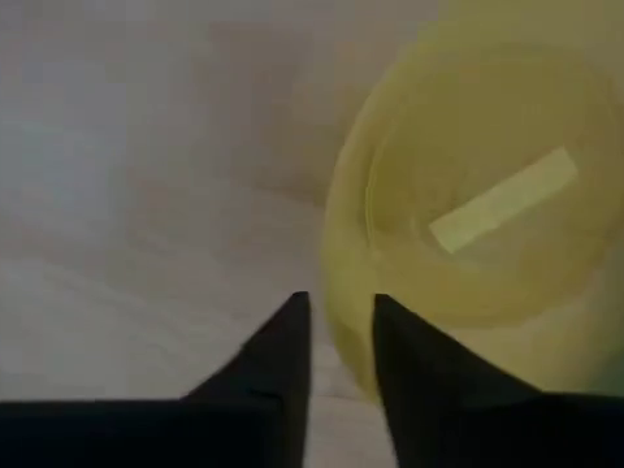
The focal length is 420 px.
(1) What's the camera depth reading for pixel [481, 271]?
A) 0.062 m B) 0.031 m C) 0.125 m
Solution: C) 0.125 m
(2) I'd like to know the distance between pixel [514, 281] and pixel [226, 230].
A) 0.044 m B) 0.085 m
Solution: B) 0.085 m
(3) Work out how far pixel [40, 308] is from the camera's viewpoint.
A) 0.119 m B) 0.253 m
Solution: A) 0.119 m
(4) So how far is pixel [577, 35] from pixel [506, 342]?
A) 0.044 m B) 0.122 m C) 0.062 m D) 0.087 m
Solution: D) 0.087 m
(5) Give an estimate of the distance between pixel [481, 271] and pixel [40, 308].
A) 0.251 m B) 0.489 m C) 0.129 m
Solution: C) 0.129 m
